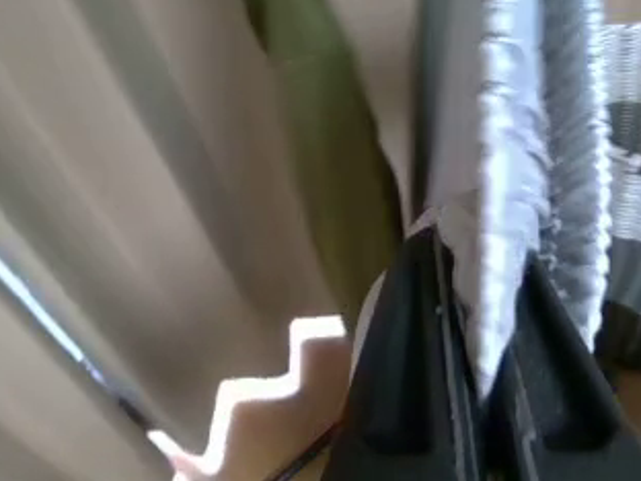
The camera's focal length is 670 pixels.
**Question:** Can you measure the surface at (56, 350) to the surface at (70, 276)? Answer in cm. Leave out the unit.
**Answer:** 9.9

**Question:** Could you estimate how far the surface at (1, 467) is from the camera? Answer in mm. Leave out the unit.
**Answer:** 895

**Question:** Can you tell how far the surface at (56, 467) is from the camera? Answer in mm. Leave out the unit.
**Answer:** 986

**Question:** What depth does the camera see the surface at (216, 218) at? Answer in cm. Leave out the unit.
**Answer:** 89.2

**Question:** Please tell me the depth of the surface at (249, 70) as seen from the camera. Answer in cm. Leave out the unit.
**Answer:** 80.3

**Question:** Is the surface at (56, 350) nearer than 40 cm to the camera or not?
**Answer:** No

